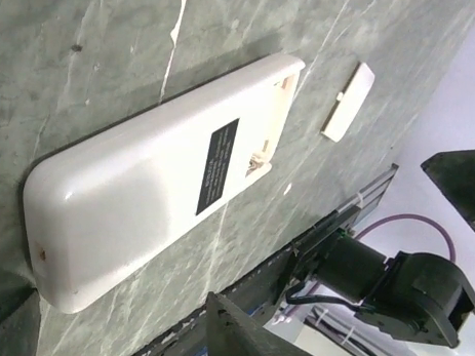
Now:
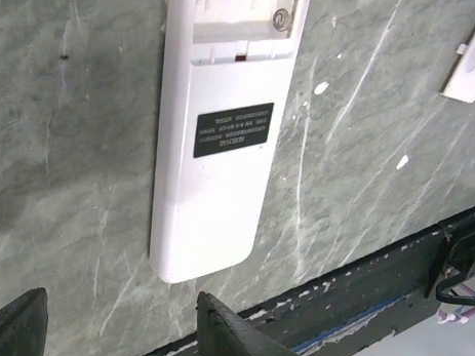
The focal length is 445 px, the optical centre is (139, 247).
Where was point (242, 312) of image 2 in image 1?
[157, 337]
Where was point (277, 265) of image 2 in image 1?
[192, 287]
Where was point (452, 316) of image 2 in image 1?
[282, 317]
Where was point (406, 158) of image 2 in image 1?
[290, 186]
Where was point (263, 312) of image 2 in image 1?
[172, 334]
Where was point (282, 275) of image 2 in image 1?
[193, 297]
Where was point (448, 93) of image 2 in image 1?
[325, 132]
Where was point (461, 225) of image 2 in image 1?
[303, 241]
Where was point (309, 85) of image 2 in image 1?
hidden
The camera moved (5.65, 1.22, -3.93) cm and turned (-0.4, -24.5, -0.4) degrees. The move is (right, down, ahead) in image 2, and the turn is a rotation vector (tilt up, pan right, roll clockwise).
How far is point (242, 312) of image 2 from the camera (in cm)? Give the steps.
Same point in image 1: (157, 337)
Lens distortion: small
Without the rotation = (157, 337) rotated by (0.4, 24.5, 0.4) degrees = (363, 345)
Shift in x = 363 - 242 = 121 px
Pixels from centre = 363 - 139 = 224 px
Depth = (focal length * move right - pixels from centre * move ahead) / shift = (445 * 5.65 - 224 * (-3.93)) / 121 = (2514.25 - (-880.32)) / 121 = 3394.57 / 121 = 28.1 cm
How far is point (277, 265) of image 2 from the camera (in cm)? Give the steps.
Same point in image 1: (192, 287)
Lens distortion: small
Without the rotation = (192, 287) rotated by (0.4, 24.5, 0.4) degrees = (409, 291)
Shift in x = 409 - 277 = 132 px
Pixels from centre = 409 - 139 = 270 px
Depth = (focal length * move right - pixels from centre * move ahead) / shift = (445 * 5.65 - 270 * (-3.93)) / 132 = (2514.25 - (-1061.1)) / 132 = 3575.35 / 132 = 27.1 cm
